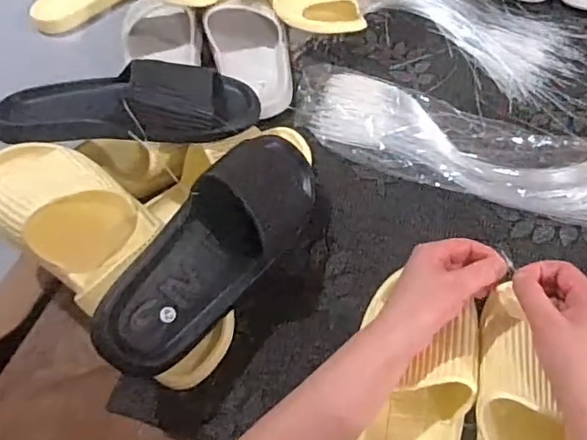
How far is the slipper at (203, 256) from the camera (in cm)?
54.4
